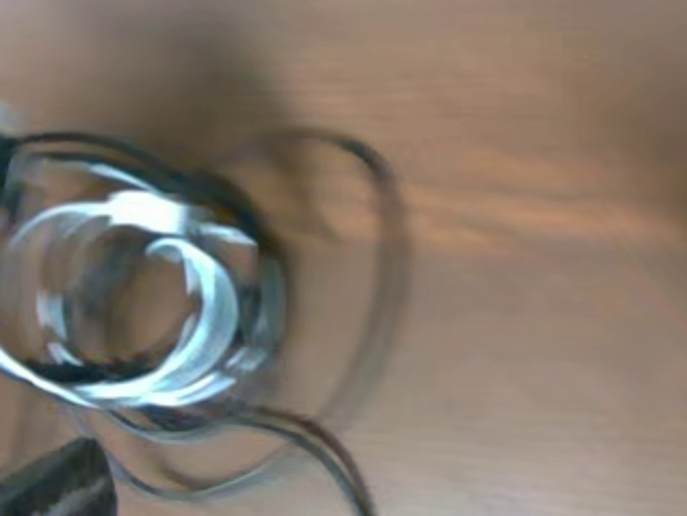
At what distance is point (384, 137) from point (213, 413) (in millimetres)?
170

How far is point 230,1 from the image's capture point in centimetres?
46.4

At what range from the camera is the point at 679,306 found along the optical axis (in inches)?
11.44

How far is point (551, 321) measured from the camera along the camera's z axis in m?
0.313

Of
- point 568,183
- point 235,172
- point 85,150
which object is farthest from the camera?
point 85,150

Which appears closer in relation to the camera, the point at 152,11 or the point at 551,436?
the point at 551,436

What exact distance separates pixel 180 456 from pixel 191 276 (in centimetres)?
9.3

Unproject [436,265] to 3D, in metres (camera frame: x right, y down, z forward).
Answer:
(0.047, 0.004, 0.347)

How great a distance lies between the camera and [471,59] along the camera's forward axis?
0.375 metres

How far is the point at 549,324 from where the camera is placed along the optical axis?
0.314 metres

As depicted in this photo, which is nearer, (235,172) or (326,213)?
(326,213)

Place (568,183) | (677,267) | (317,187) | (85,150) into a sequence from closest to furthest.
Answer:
(677,267)
(568,183)
(317,187)
(85,150)

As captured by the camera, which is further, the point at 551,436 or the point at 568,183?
the point at 568,183

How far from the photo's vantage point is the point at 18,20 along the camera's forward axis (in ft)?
1.805

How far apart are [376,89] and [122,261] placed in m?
0.179

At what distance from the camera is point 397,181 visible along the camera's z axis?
37.1cm

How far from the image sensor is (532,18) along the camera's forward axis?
36.6cm

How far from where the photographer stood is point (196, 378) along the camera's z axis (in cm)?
36.4

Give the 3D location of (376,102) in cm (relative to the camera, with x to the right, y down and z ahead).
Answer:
(1.9, -8.6, 39.2)

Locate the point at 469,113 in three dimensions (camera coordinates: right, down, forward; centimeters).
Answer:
(6.7, -7.6, 36.5)

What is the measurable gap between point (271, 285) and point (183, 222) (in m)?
0.055

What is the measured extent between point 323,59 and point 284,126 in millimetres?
47

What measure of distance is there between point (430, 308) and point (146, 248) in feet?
0.585
